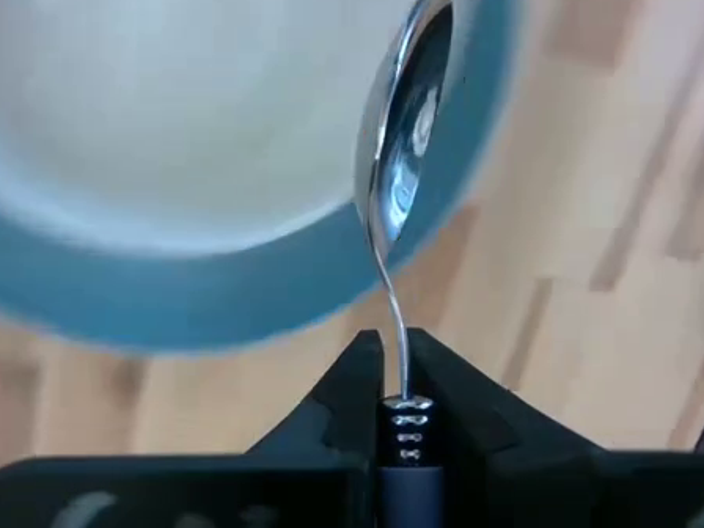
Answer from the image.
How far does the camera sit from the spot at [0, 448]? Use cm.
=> Around 23.2 cm
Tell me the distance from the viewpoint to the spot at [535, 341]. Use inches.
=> Around 10.5 in
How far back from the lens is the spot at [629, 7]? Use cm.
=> Around 22.6 cm
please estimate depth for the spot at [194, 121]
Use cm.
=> Around 20.3 cm
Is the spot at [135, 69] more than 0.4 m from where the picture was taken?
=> No
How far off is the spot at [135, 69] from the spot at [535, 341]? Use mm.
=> Around 225 mm
